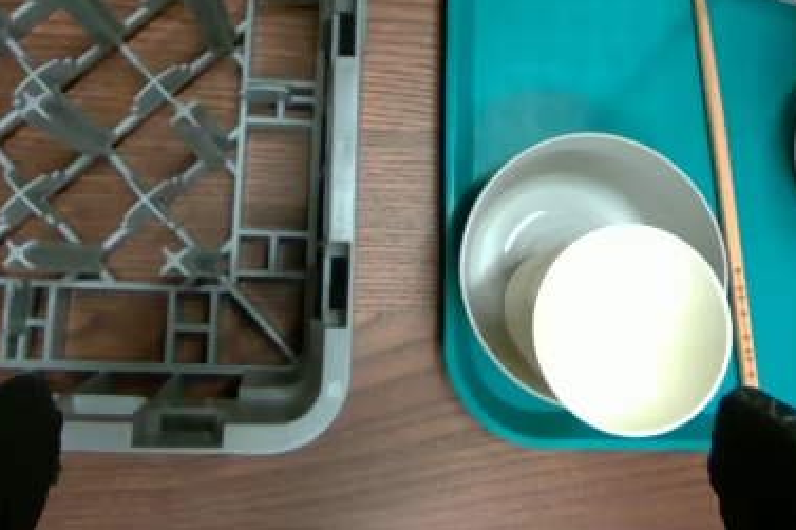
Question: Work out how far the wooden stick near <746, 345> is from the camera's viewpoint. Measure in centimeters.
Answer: about 34.3 cm

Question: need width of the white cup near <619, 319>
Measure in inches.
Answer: about 3.0 in

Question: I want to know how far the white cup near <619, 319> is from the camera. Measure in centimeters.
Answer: about 25.2 cm

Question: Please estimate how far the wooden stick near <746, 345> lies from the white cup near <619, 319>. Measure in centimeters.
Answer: about 13.5 cm

